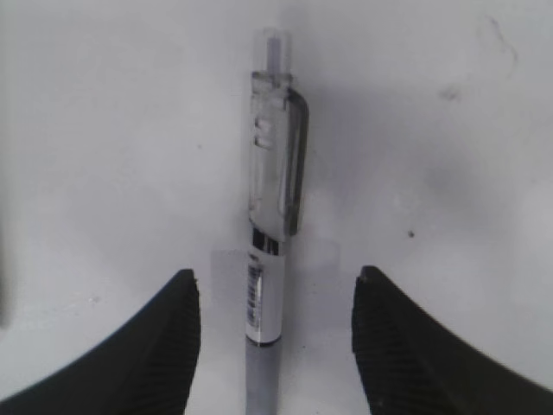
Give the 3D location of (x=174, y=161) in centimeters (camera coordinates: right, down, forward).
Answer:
(-3.1, -0.9, 12.7)

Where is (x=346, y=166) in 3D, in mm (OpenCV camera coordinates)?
(20, -7, 125)

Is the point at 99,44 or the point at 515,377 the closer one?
the point at 515,377

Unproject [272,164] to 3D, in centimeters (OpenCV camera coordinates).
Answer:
(-0.2, -0.7, 11.6)

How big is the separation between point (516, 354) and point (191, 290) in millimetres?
115

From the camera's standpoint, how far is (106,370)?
2.83 inches

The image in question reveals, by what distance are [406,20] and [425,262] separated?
0.07 metres

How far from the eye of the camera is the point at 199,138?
0.407 feet

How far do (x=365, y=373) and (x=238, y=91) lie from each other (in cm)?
8.2

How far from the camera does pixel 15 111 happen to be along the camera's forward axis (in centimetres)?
12.4

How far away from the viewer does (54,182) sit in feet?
0.43

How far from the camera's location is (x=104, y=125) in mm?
125

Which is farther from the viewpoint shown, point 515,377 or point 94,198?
point 94,198

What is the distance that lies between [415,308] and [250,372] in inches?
2.84

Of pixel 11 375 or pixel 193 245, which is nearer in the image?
pixel 193 245

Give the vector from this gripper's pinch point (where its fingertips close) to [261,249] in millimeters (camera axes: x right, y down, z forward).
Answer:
(-4, -8, 4)

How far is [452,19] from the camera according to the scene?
11.0cm

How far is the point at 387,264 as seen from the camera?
0.14 metres

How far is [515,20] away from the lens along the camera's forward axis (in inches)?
4.30

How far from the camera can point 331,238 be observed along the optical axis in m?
0.13

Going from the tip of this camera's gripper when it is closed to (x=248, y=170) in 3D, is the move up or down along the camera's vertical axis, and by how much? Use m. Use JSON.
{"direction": "up", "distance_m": 0.032}

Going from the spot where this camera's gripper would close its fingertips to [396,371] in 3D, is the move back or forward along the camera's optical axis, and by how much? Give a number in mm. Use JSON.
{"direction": "back", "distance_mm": 36}

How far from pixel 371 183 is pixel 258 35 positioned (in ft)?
0.17

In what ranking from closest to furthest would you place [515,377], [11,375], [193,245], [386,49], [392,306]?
[515,377] < [392,306] < [386,49] < [193,245] < [11,375]

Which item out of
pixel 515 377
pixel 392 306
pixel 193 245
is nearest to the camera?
pixel 515 377

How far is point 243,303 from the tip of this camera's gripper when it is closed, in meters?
0.03

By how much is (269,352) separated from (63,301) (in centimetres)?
7.3
